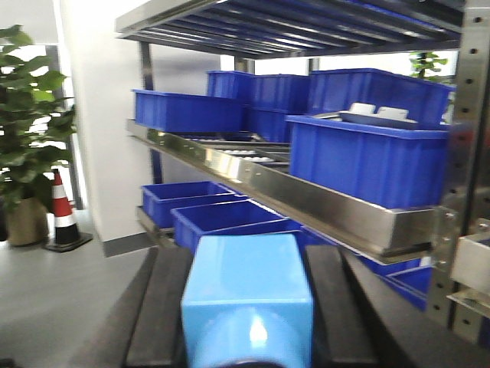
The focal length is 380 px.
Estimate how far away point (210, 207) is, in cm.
208.6
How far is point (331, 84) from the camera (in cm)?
147.5
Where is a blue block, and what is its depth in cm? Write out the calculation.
Location: (247, 300)
Edge pixels: (182, 301), (312, 301)
Apparent size = 312 − 182 = 130 px
Physical size ≈ 3.0 cm
Depth = focal length × physical size ÷ apparent size = 380 × 3.0 ÷ 130 = 8.8 cm
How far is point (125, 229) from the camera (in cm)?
254.6
